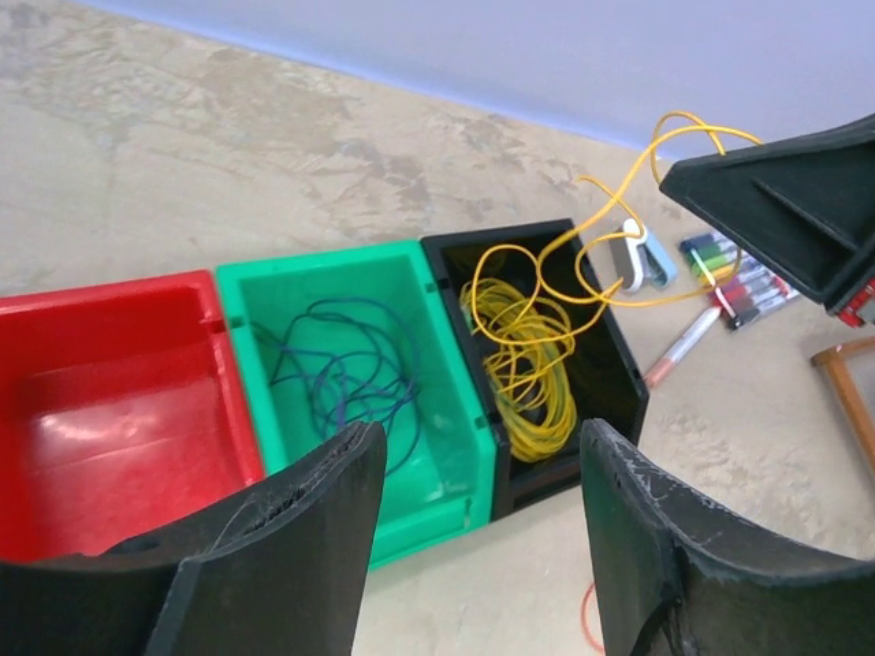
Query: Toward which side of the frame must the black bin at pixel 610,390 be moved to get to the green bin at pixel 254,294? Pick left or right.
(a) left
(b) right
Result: (a)
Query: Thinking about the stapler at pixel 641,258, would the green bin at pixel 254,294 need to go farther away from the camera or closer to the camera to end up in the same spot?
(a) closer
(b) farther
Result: (b)
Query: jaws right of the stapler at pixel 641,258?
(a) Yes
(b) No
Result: (b)
